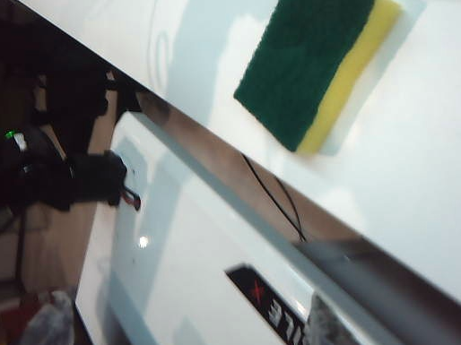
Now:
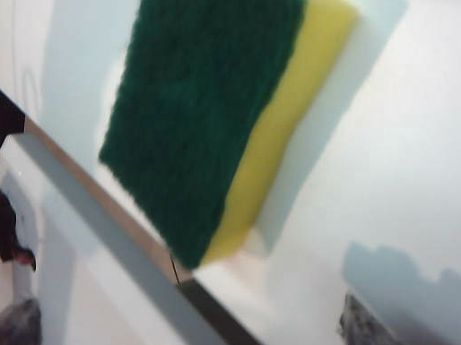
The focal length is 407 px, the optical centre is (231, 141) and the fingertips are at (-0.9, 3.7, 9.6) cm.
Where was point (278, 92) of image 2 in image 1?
[356, 44]
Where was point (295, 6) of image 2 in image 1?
out of view
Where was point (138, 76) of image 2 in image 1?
[269, 44]
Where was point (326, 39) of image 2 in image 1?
[385, 18]
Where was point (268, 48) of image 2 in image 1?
[354, 19]
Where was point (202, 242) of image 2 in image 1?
[301, 132]
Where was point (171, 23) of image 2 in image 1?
[297, 12]
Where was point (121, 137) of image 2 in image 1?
[251, 81]
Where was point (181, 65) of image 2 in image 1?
[299, 35]
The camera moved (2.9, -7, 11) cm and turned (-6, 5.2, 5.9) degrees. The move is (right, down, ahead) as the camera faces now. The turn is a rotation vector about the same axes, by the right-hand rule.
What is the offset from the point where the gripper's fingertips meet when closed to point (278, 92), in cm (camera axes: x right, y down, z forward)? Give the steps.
Same point in image 1: (356, 44)
Lens distortion: small
Corrected for the turn = (356, 44) rotated by (6, -5.2, -5.9) degrees = (307, -10)
Shift in y = -10 - 92 = -102 px
Pixels from centre = -10 - 141 = -151 px
Depth = (focal length × move down - pixels from centre × move ahead) / shift = (407 × (-7) - (-151) × 11) / (-102) = (-2849 - (-1661)) / (-102) = -1188 / (-102) = 11.6 cm
Right of the camera = (x - centre x) × depth / focal length = (278 - 231) × 11.6 / 407 = 1.3 cm
Down from the camera = (y - centre y) × depth / focal length = (92 - 141) × 11.6 / 407 = -1.4 cm
From the fingertips = (right, down, depth) - fingertips = (1.3, -1.4, 11.6) - (-0.9, 3.7, 9.6) = (2.2, -5.1, 2.0) cm
Between the fingers? no
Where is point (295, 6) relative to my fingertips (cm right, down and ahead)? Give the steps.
Same point in image 1: out of view, so can't triangulate
Depth ≈ 10.4 cm
Right of the camera = (x - centre x) × depth / focal length = (295 - 231) × 10.4 / 407 = 1.6 cm
Down from the camera = (y - centre y) × depth / focal length = (6 - 141) × 10.4 / 407 = -3.4 cm
From the fingertips = (right, down, depth) - fingertips = (1.6, -3.4, 10.4) - (-0.9, 3.7, 9.6) = (2.5, -7.1, 0.8) cm
Between the fingers? no
